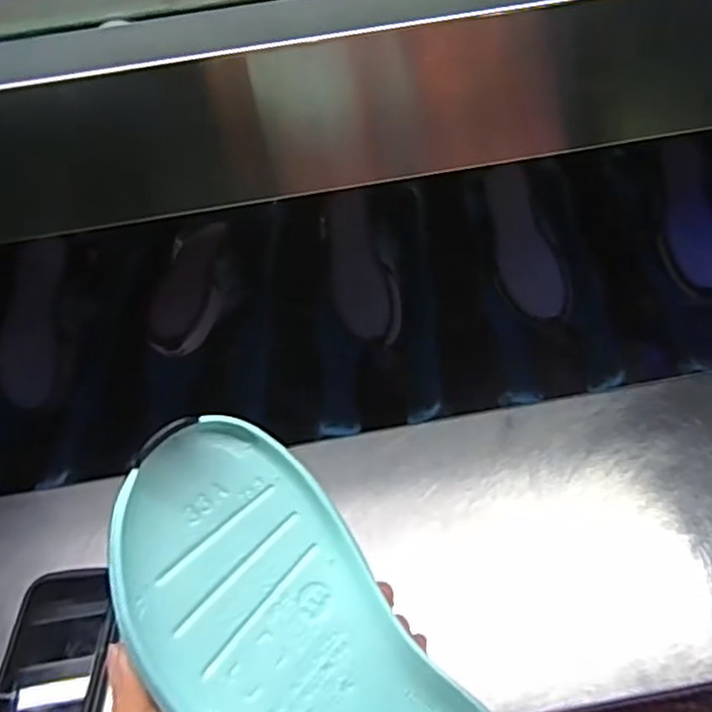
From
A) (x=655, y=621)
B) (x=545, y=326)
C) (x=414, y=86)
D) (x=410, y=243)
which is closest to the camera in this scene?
(x=655, y=621)

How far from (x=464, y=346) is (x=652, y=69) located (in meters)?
0.356

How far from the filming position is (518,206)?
74.1 cm

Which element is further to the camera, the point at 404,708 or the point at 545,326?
the point at 545,326

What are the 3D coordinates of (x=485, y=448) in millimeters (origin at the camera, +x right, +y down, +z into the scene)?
(121, 81, 610)

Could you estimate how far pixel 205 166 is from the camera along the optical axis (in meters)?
0.886

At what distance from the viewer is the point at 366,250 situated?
0.766m

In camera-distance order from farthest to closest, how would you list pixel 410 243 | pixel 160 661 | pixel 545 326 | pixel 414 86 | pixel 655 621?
pixel 410 243 → pixel 545 326 → pixel 414 86 → pixel 655 621 → pixel 160 661

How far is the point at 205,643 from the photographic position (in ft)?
0.969

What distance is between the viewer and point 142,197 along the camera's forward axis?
0.852m

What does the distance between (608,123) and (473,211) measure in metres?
0.237

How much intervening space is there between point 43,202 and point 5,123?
9.5cm

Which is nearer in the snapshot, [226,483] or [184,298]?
[226,483]

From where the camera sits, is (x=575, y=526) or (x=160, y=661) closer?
(x=160, y=661)

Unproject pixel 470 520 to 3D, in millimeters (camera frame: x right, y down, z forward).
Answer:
(102, 135, 584)

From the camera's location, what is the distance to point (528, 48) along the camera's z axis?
1.862ft

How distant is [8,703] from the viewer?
0.613 metres

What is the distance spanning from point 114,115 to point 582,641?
0.721 meters

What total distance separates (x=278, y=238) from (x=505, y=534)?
0.468 meters

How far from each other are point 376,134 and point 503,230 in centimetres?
22.5

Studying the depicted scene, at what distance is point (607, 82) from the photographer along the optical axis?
57.3cm

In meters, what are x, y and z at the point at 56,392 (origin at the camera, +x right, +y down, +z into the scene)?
(-0.321, 0.031, 0.806)

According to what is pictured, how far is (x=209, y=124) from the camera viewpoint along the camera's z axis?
0.859 metres
